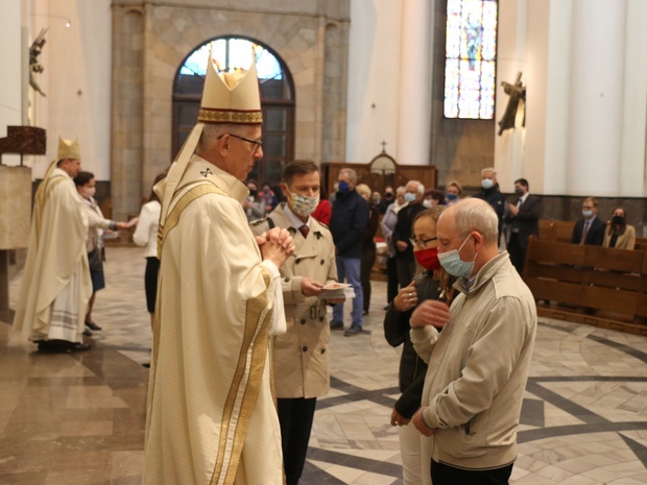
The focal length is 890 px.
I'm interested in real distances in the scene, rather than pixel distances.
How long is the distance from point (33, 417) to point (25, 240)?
3.97 meters

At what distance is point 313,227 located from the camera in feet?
15.3

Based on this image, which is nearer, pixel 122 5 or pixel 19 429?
pixel 19 429

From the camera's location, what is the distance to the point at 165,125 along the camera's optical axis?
21044 mm

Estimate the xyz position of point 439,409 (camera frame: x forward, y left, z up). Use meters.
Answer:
(3.00, -0.39, -0.57)

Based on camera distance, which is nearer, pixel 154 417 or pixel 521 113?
pixel 154 417

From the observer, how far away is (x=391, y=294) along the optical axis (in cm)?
1092

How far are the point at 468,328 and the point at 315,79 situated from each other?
19.0 meters

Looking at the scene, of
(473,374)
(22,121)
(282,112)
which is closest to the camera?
(473,374)

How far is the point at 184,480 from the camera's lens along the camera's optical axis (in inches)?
120

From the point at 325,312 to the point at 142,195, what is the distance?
17.4 m

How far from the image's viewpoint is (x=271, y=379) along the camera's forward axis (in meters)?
3.36

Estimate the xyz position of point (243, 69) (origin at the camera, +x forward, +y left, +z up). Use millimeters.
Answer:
(3483, 312, 678)

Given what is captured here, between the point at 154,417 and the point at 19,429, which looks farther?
the point at 19,429

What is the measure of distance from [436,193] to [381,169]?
1193cm

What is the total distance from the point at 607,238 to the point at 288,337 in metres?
9.03

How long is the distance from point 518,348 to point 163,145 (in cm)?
1884

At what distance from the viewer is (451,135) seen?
25733 millimetres

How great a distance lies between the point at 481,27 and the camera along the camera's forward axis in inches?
1009

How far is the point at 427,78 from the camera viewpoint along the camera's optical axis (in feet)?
72.8

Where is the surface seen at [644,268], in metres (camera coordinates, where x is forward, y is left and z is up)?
(10.25, -3.74, -0.30)

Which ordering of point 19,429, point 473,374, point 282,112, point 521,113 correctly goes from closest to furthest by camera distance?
point 473,374 < point 19,429 < point 521,113 < point 282,112

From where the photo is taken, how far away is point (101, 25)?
2089 centimetres
